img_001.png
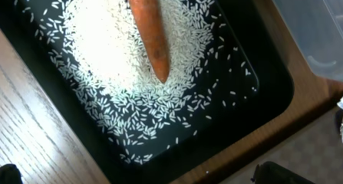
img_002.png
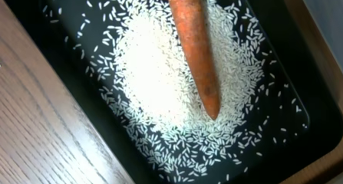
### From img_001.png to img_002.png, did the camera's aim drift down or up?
up

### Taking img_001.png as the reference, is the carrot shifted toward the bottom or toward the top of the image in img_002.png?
toward the bottom

